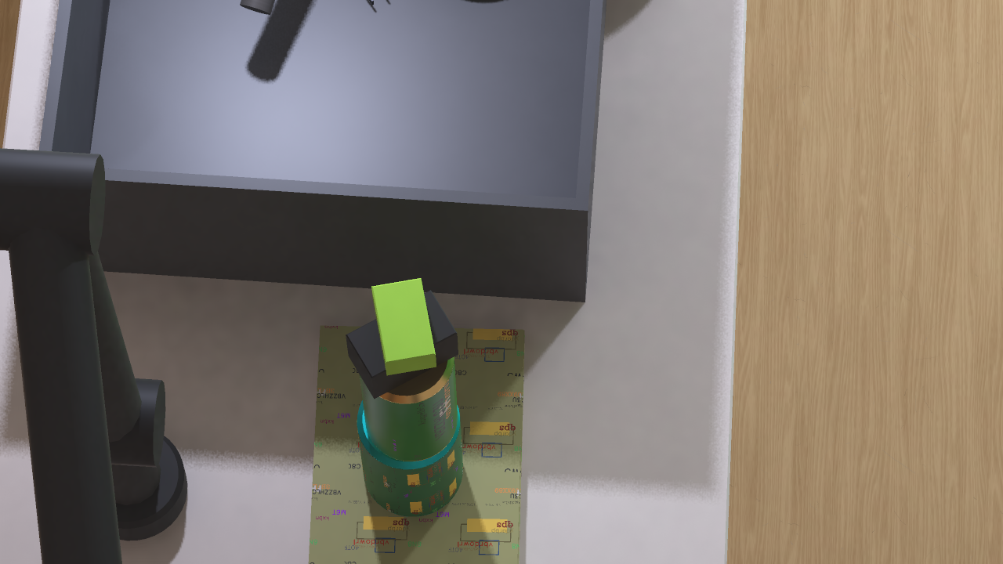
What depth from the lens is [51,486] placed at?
2.194m

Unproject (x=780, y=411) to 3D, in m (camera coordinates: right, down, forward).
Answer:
(0.275, 0.128, 3.612)

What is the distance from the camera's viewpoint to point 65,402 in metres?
2.198

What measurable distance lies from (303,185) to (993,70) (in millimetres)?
1299

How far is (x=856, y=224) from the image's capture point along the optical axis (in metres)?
3.691

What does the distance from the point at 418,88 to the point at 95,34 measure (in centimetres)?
25.4

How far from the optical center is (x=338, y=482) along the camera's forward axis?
2717 millimetres

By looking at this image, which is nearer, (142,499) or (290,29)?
(142,499)

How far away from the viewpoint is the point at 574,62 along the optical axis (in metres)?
2.863

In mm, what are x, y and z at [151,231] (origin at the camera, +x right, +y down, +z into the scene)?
(-260, -38, 2723)

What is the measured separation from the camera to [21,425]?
2.752 m

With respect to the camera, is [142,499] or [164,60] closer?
[142,499]

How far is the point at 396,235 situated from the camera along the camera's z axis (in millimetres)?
2696

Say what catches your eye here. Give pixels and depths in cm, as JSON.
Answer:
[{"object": "block", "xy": [403, 327], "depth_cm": 244.6}]

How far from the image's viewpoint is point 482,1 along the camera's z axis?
9.466ft

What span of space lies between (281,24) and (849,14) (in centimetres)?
105.2

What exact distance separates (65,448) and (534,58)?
780mm

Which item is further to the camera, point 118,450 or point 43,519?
point 118,450
